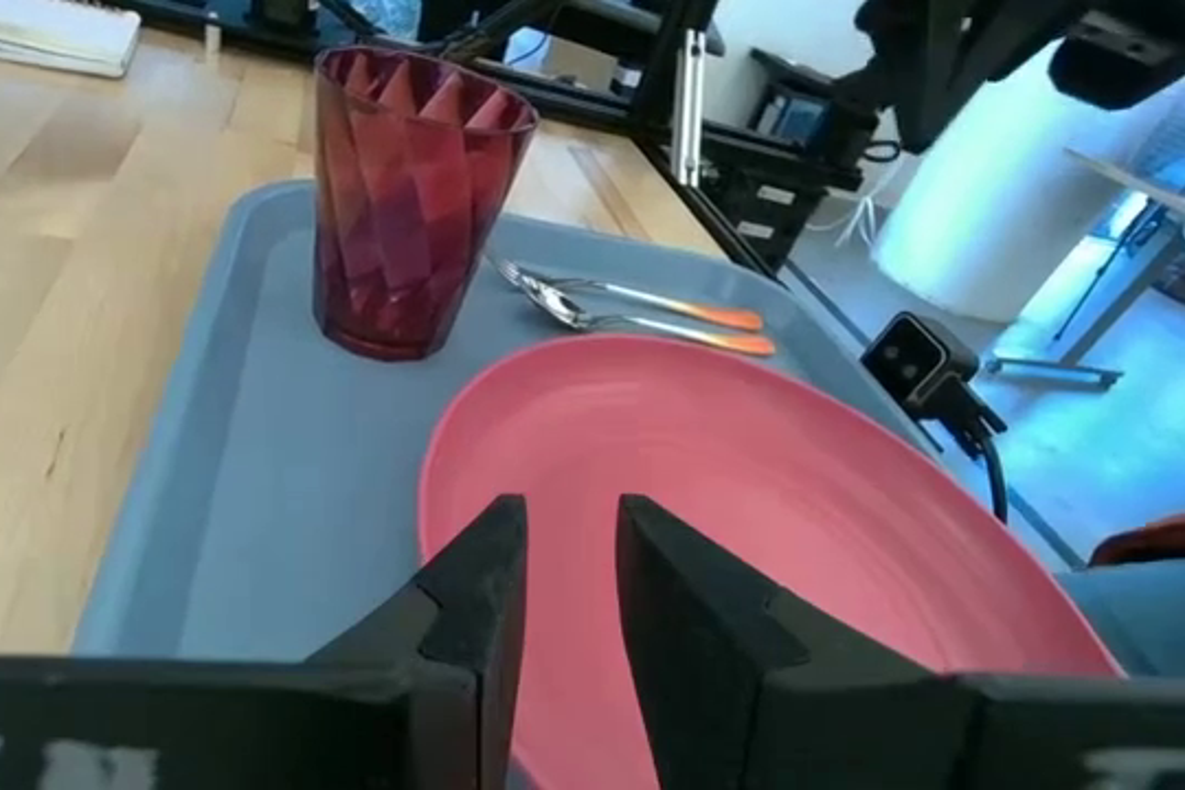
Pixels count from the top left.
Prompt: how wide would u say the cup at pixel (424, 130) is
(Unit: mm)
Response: 77 millimeters

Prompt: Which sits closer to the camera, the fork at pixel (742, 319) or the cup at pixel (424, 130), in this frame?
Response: the cup

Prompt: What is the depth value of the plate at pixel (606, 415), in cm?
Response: 33.3 centimeters

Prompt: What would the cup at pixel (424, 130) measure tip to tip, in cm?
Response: 13.4 centimeters

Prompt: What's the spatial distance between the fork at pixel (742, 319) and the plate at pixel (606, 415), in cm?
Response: 17.4 centimeters

